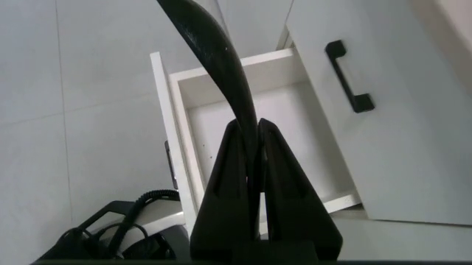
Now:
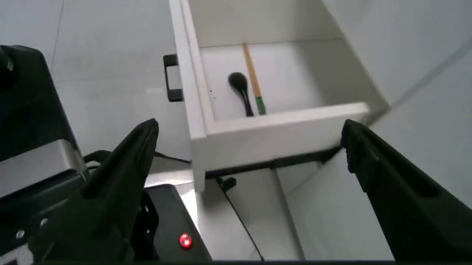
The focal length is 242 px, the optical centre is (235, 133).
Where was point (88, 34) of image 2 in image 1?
[90, 53]
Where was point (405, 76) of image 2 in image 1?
[390, 207]
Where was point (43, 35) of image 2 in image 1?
[46, 58]
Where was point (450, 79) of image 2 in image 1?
[423, 237]
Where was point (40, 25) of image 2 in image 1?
[41, 46]
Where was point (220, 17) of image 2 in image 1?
hidden
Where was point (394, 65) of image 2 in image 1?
[383, 192]
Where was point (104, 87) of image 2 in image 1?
[116, 113]
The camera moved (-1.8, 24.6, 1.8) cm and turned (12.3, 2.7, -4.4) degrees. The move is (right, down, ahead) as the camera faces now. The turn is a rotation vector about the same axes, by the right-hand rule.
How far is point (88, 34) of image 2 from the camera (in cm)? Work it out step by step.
Same point in image 1: (90, 53)
Lens distortion: small
Corrected for the turn = (90, 53) rotated by (-12.3, -2.7, 4.4) degrees = (87, 95)
Parallax in y = 95 − 34 = 61 px
Pixels from centre = 95 − 133 = -38 px
Depth = (focal length × move down − pixels from centre × move ahead) / parallax = (242 × 24.6 − (-38) × 1.8) / 61 = (5953.2 − (-68.4)) / 61 = 6021.6 / 61 = 98.7 cm
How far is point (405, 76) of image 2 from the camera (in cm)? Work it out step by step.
Same point in image 1: (390, 207)
Lens distortion: small
Corrected for the turn = (390, 207) rotated by (-12.3, -2.7, 4.4) degrees = (380, 278)
Parallax in y = 278 − 76 = 202 px
Pixels from centre = 278 − 133 = 145 px
Depth = (focal length × move down − pixels from centre × move ahead) / parallax = (242 × 24.6 − 145 × 1.8) / 202 = (5953.2 − 261) / 202 = 5692.2 / 202 = 28.2 cm
